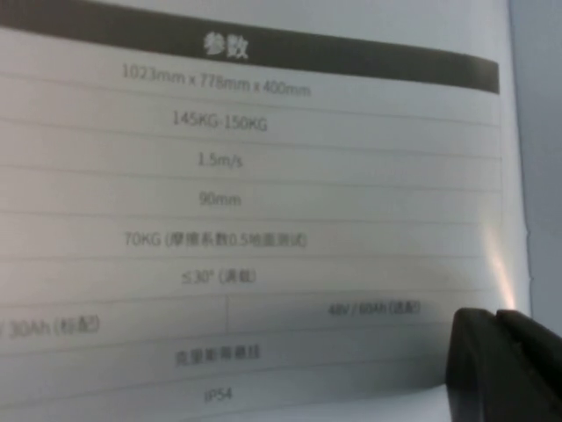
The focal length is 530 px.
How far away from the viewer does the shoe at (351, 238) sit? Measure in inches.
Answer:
Not visible
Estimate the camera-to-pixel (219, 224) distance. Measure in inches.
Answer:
4.7
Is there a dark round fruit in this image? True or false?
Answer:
False
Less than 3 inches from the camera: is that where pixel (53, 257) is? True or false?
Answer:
False
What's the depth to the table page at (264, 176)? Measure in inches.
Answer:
4.9
